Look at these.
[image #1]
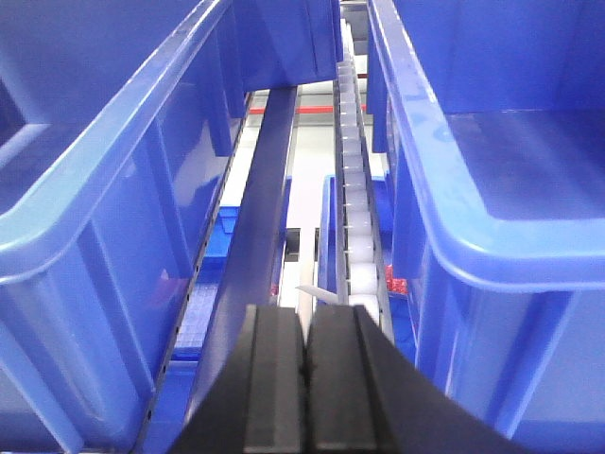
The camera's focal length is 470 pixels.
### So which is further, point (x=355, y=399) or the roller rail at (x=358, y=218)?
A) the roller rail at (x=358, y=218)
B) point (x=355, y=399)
A)

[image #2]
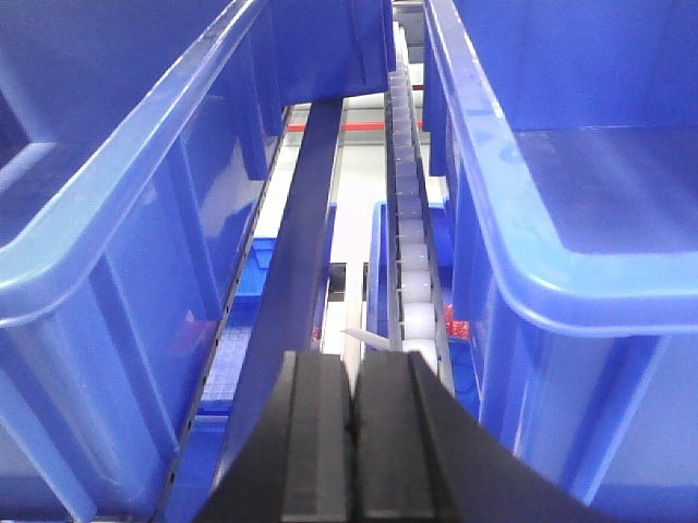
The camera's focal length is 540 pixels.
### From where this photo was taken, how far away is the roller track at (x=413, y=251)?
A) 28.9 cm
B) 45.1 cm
B)

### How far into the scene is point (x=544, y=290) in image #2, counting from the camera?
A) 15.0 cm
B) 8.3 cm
A)

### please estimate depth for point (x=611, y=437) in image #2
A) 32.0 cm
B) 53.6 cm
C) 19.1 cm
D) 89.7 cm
C)

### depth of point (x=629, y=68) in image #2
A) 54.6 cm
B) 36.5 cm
A)

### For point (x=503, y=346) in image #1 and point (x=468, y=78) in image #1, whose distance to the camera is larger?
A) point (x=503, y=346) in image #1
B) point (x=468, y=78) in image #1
B)

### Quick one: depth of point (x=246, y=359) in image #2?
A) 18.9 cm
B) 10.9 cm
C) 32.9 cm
C)

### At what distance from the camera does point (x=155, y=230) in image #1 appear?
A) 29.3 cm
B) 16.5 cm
A)

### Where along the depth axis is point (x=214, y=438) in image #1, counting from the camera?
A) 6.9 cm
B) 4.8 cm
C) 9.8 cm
A)

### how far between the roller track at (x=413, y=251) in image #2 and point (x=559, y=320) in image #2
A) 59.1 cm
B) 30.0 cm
B)

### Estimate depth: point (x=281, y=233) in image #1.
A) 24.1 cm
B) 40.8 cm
B)

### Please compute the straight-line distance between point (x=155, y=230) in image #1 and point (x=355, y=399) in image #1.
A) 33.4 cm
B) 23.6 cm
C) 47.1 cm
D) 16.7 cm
B)

